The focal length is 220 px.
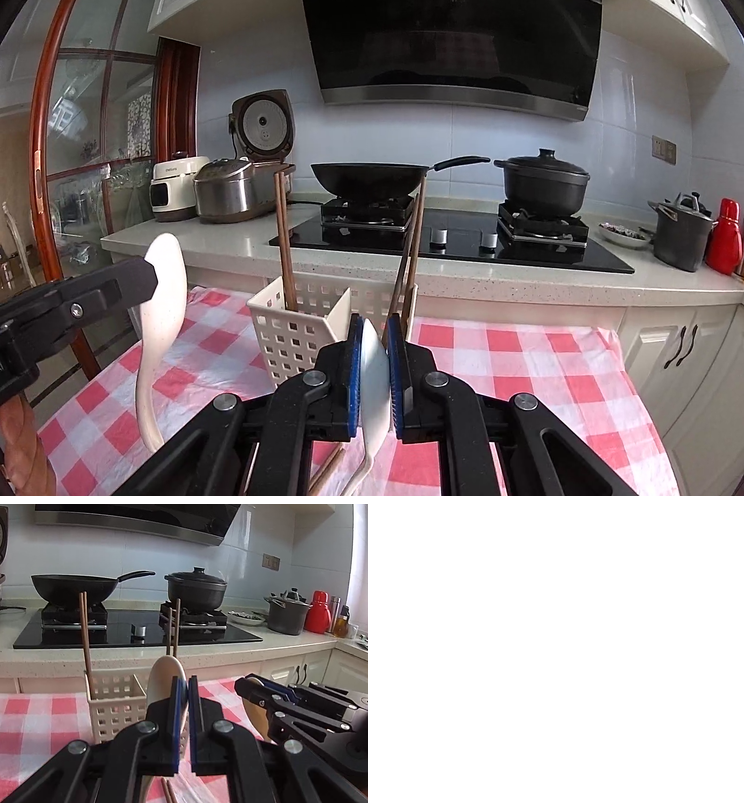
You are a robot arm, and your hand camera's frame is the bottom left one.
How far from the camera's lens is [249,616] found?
1.082 meters

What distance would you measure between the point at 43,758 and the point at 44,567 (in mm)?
839

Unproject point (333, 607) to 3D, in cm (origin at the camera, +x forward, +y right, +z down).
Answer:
(111.0, 90.0, -25.1)

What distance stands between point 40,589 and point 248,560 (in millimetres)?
1169

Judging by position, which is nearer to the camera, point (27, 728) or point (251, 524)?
point (27, 728)

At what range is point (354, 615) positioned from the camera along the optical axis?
1.206 m

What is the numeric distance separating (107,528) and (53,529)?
0.835 feet

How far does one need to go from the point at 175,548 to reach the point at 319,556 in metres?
0.994

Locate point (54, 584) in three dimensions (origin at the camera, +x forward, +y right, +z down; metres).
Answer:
(0.532, -0.367, -0.186)

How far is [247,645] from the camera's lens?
712 mm

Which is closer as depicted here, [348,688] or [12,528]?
[12,528]

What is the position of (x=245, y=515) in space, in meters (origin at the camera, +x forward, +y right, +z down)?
(1.137, 0.377, -0.828)

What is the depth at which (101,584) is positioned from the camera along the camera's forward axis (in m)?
0.596

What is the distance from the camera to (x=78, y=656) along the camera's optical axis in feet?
1.515

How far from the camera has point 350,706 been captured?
0.471 ft

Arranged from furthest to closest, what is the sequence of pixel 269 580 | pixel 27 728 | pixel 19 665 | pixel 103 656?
pixel 269 580 → pixel 103 656 → pixel 19 665 → pixel 27 728

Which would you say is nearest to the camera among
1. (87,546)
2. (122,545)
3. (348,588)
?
(87,546)

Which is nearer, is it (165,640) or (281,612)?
(165,640)

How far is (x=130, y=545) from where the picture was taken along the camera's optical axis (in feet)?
3.058

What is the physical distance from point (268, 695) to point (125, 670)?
0.712 feet

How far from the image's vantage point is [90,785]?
0.060 m

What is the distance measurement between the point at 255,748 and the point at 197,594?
0.740m

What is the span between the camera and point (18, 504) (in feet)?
1.992
